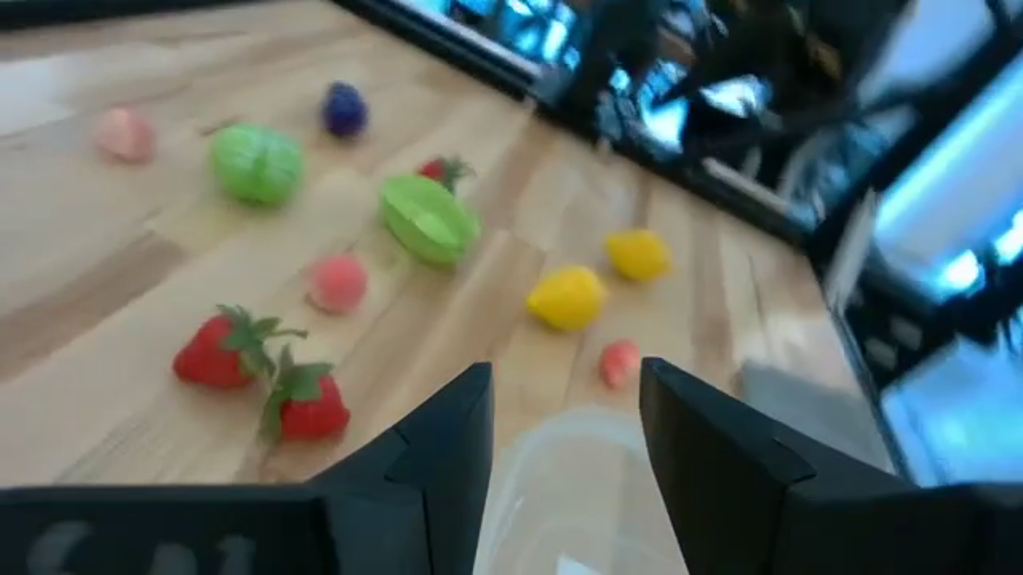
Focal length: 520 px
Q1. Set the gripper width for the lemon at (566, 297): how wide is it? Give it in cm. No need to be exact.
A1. Close to 5 centimeters.

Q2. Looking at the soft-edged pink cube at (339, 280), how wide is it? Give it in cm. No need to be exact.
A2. Around 3 centimeters, I'd say.

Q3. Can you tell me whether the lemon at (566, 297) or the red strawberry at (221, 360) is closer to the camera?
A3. The red strawberry is in front.

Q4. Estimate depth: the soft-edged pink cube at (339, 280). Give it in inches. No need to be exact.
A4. Depth: 11 inches.

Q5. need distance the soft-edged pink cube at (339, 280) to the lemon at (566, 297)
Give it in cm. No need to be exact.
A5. roughly 14 centimeters

